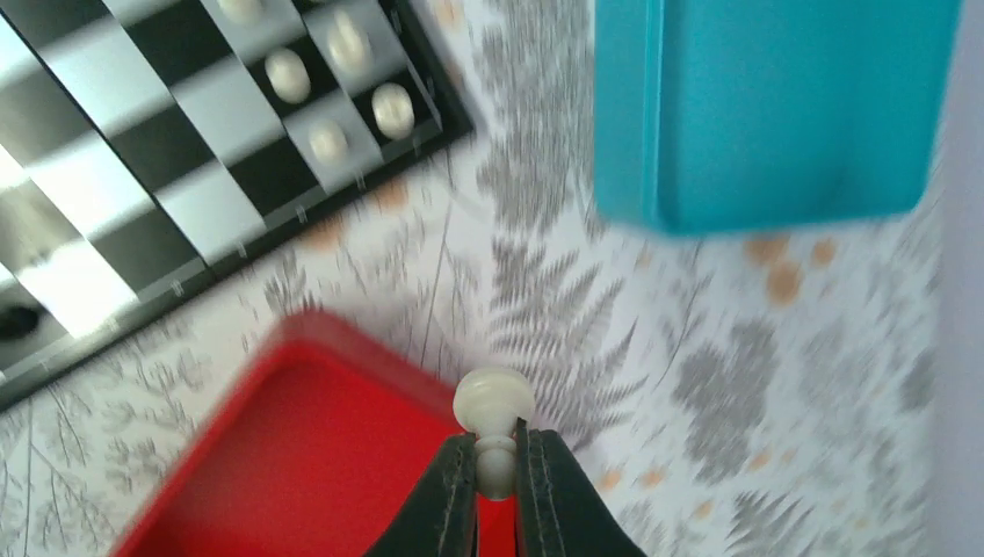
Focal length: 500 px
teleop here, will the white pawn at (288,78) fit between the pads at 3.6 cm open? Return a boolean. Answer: true
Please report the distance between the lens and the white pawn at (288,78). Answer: about 21.6 cm
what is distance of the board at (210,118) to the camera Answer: about 21.3 cm
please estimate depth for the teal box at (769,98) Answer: about 30.6 cm
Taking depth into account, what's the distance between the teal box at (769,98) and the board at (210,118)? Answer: about 31.1 cm
